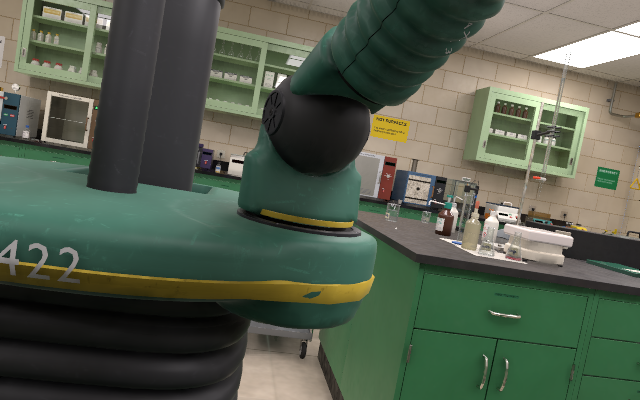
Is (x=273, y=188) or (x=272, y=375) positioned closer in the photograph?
(x=273, y=188)

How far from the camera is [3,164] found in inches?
22.51

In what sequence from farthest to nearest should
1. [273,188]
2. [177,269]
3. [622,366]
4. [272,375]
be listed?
[272,375] > [622,366] > [273,188] > [177,269]

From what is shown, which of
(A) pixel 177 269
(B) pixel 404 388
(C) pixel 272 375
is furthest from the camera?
(C) pixel 272 375

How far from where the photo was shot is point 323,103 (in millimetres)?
460

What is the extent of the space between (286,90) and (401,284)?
4.799ft

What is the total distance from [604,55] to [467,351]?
4399 mm

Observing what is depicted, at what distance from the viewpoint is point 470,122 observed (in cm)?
555.0

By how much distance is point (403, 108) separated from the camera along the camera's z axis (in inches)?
214.15

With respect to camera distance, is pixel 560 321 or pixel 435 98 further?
pixel 435 98

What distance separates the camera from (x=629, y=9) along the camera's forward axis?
12.379 feet

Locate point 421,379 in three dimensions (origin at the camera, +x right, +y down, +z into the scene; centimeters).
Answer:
(35.8, 63.3, 173.8)

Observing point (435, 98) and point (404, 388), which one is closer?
point (404, 388)

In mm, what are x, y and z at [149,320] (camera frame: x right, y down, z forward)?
(-161, 114, 466)

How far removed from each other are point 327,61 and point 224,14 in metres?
5.063

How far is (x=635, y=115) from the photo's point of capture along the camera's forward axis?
5596mm

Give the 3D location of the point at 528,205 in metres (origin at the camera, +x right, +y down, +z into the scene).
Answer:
(2.449, 0.065, 5.786)

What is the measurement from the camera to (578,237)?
2.440m

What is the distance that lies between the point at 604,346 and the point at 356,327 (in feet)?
3.321

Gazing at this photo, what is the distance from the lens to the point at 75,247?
35.2cm

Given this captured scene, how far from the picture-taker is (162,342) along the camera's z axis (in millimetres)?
461

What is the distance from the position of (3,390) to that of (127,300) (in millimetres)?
136

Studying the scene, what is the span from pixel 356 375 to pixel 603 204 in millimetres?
5014
